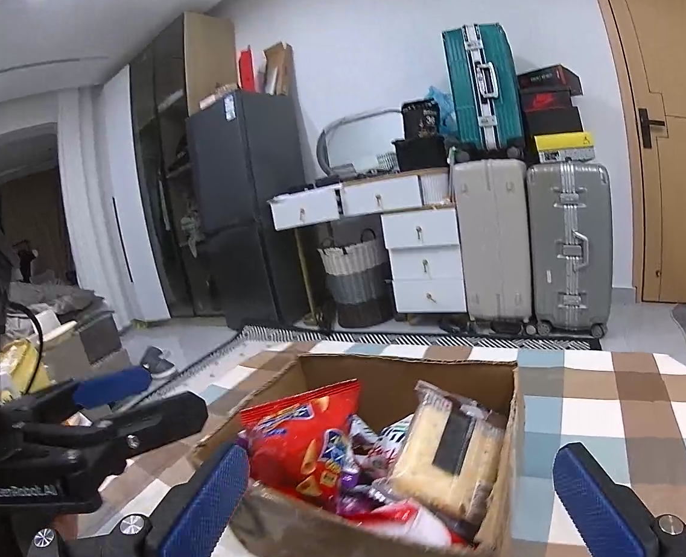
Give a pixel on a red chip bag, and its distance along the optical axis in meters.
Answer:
(305,439), 0.201 meters

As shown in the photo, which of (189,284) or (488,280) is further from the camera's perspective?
(189,284)

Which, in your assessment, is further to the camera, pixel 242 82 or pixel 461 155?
pixel 242 82

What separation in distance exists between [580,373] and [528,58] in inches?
75.80

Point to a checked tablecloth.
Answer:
[625, 410]

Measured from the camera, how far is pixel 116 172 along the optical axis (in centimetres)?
292.5

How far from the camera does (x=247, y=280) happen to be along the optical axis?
2304 millimetres

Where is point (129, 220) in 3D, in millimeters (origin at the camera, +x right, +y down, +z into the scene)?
(-1966, -602, 2973)

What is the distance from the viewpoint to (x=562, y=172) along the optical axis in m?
1.271

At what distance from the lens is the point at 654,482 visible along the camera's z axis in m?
0.187

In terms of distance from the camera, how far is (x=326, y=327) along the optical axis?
2.110 metres

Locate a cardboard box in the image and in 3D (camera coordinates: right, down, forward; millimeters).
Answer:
[384,554], at (15, 128, 137)

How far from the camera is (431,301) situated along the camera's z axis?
1788 millimetres

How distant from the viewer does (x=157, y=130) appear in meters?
2.570

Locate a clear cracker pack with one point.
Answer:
(450, 452)

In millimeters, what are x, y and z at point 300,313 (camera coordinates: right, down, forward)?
(-270, 216, 2316)

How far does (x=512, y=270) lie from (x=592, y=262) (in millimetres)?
364

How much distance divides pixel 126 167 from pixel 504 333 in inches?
129.00

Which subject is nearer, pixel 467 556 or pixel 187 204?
pixel 467 556

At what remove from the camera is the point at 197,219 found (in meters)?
2.573

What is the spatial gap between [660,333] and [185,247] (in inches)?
122.38
